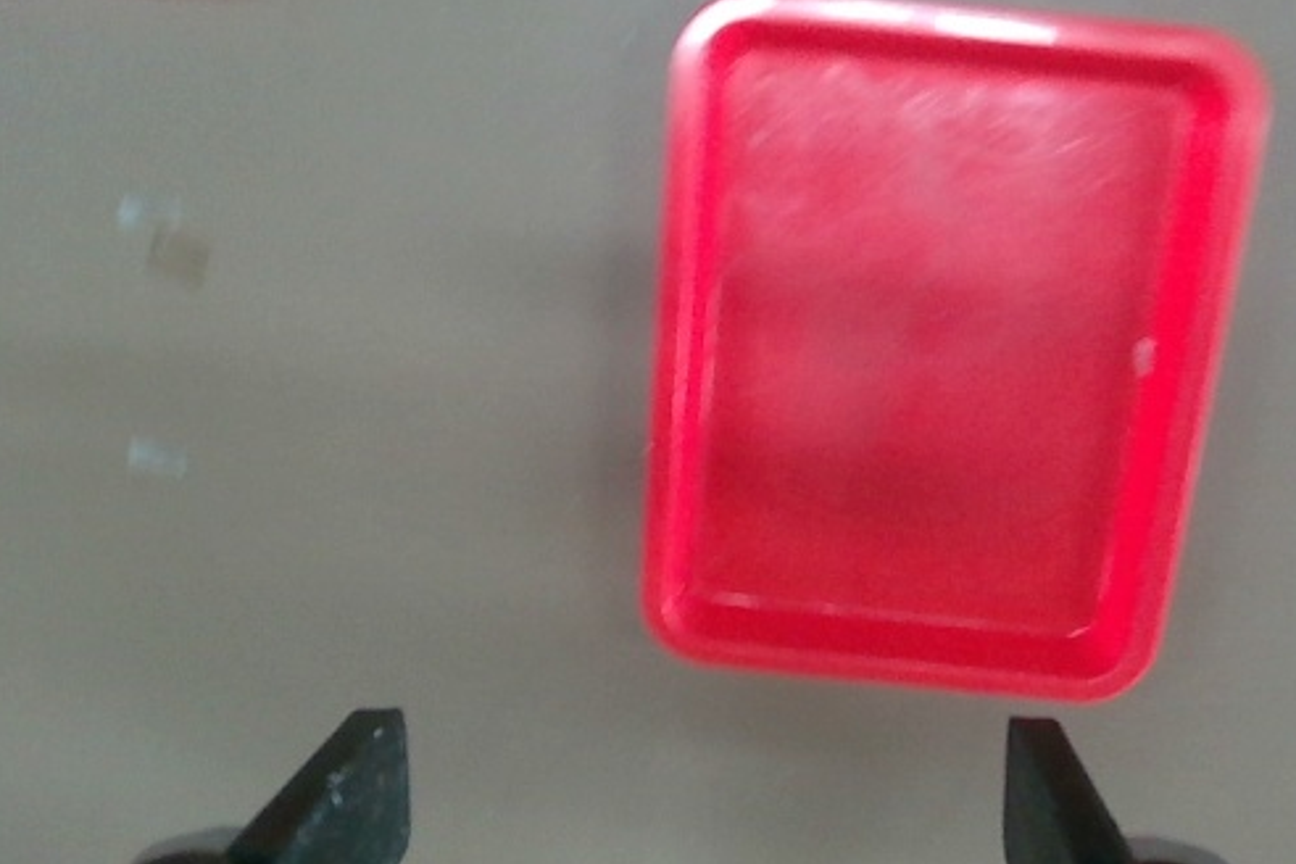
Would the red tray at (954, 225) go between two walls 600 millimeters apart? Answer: yes
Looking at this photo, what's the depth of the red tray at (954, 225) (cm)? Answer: 49.8 centimeters
